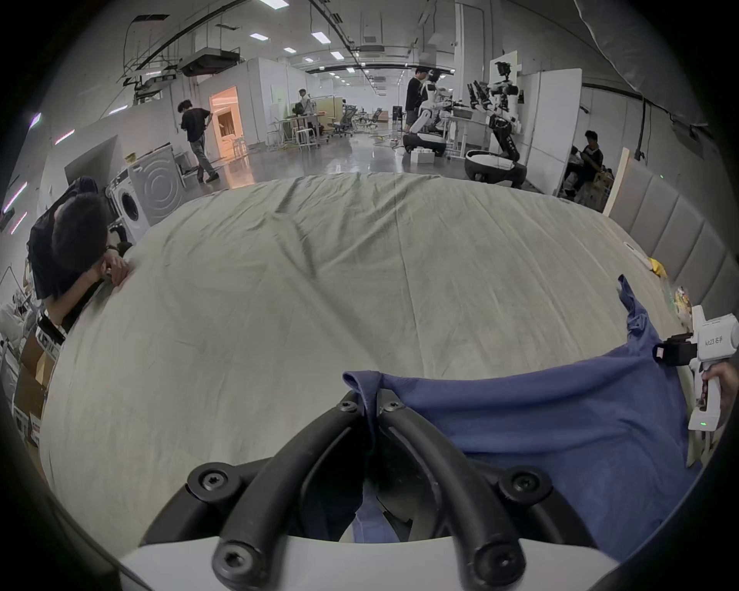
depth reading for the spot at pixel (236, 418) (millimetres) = 154
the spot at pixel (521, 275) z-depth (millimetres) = 284
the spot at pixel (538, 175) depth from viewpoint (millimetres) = 2020
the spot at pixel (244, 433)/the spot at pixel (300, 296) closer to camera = spot at pixel (244, 433)
